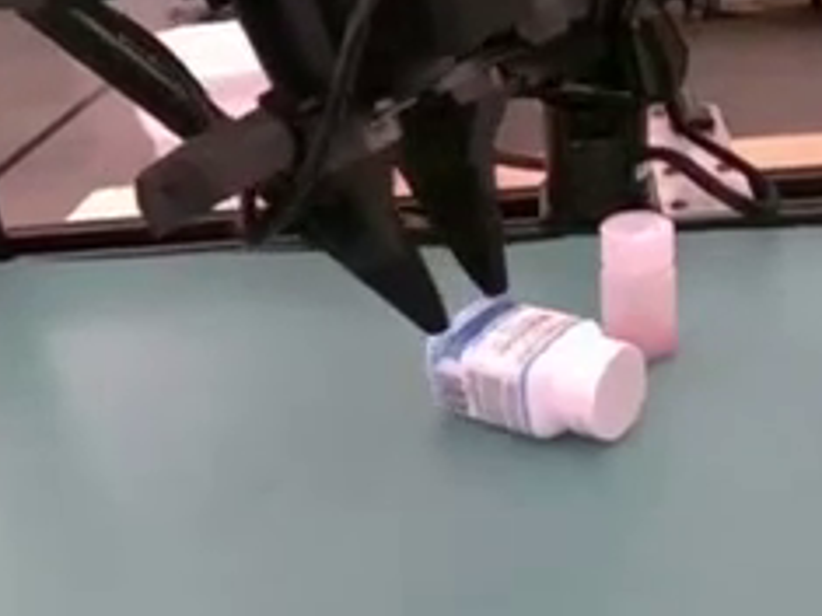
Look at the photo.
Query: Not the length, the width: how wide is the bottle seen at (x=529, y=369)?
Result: approx. 5.4 centimetres
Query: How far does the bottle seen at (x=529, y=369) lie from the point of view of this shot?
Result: approx. 45.9 centimetres
